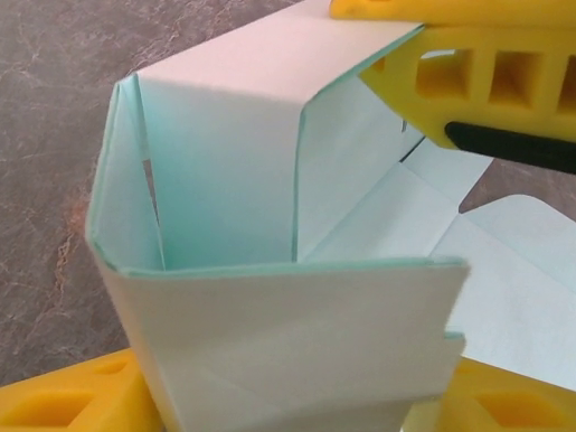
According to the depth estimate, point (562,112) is 77 mm from the camera.
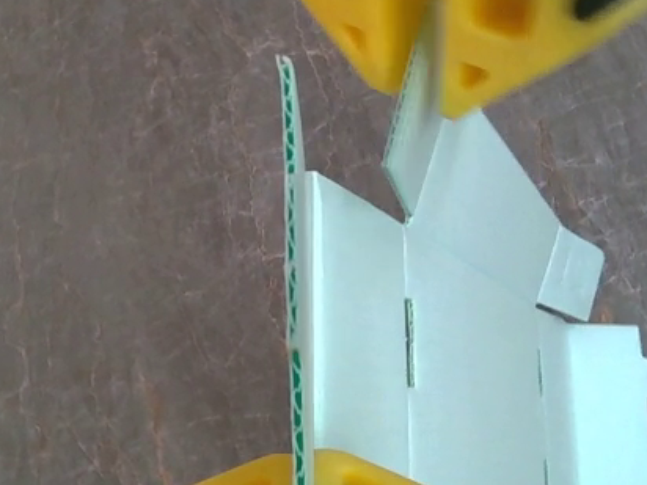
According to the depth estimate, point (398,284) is 139 mm from the camera.
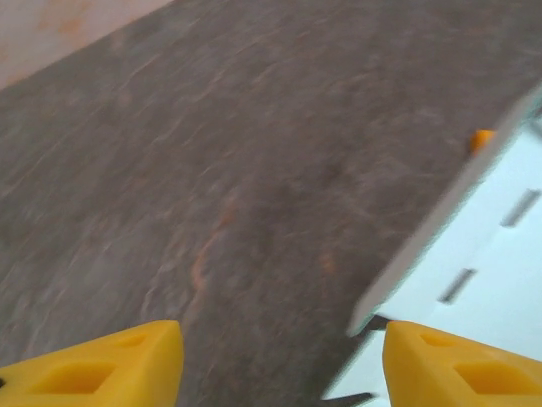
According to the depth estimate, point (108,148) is 376 mm from the camera.
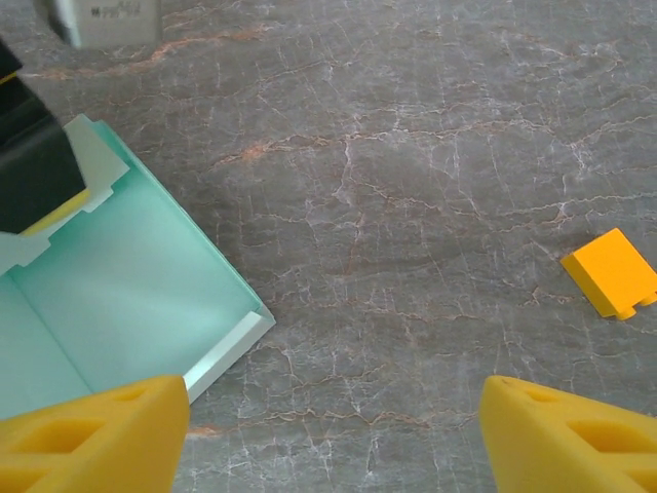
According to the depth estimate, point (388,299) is 231 mm from the camera.
